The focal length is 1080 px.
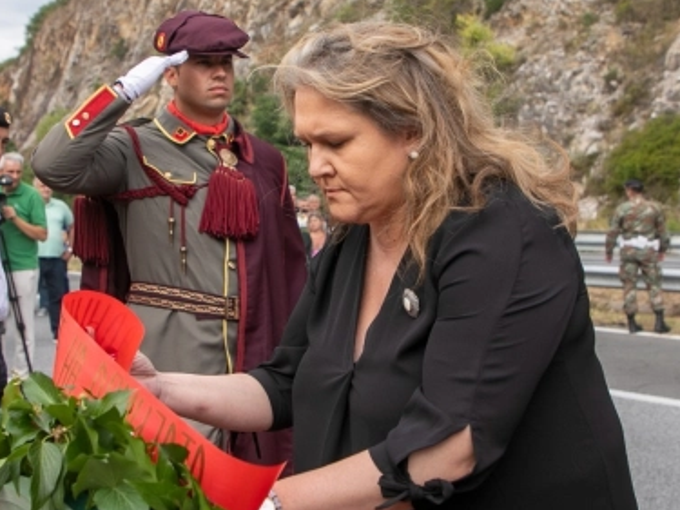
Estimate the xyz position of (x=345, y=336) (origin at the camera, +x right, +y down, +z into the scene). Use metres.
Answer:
(0.01, 0.16, 2.13)

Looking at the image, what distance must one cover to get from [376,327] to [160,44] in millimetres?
2173

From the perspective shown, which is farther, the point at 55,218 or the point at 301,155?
the point at 301,155

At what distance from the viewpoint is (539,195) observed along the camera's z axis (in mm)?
2010

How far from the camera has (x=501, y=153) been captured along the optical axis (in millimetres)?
2055

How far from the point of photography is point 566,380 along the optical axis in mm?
1940

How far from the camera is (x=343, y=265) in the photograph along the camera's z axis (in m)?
2.28

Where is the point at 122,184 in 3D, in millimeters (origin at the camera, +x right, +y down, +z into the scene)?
(-758, -249, 3833)

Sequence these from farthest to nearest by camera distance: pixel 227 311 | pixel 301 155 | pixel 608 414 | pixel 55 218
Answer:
pixel 301 155 → pixel 55 218 → pixel 227 311 → pixel 608 414

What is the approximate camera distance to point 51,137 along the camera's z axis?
3566mm

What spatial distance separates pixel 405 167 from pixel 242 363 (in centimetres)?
194

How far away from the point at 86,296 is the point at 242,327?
1747 millimetres

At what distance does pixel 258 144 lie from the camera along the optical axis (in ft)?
13.8

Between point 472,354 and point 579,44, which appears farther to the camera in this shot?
point 579,44

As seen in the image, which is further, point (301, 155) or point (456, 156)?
point (301, 155)

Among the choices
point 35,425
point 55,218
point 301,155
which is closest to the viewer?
point 35,425

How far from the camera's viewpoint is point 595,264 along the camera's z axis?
15173mm

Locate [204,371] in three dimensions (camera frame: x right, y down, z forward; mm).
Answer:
(-462, 396, 3760)

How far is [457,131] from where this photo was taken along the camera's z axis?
2044mm

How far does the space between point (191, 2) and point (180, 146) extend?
141ft

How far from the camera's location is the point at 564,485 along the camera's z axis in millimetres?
1924

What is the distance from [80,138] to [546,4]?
2704 centimetres

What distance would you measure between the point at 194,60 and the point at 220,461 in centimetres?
243
